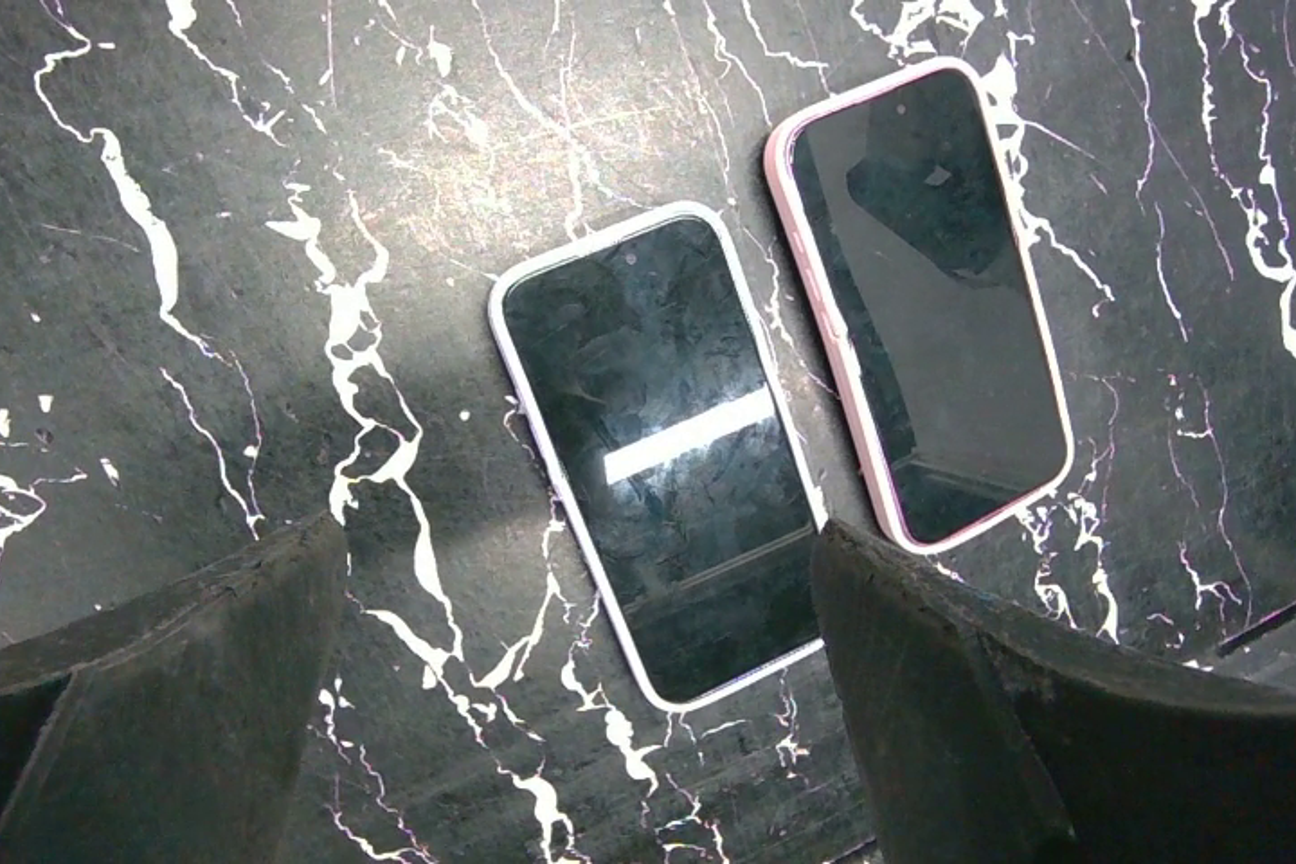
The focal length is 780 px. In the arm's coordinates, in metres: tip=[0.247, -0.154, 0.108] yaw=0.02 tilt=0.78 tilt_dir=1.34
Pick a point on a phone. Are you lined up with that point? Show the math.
Phone: pixel (881, 161)
Where the gripper would land if it went straight down: (507, 461)
Offset right in the picture ≈ 0.114 m
Offset up in the picture ≈ 0.092 m
Picture right, in the arm's axes = (cos(yaw), sin(yaw)) = (cos(0.02), sin(0.02)) = (1.000, 0.020)
Picture up, in the arm's axes = (-sin(yaw), cos(yaw)) = (-0.020, 1.000)
Move = offset right × picture right + offset up × picture up = 0.114 × (1.000, 0.020) + 0.092 × (-0.020, 1.000) = (0.112, 0.094) m
New position = tip + move = (0.247, -0.154) + (0.112, 0.094) = (0.359, -0.060) m
Distance to move = √(0.112² + 0.094²) = 0.146 m
Lined up (within 0.02 m)? 0.146 ≥ 0.02, so no
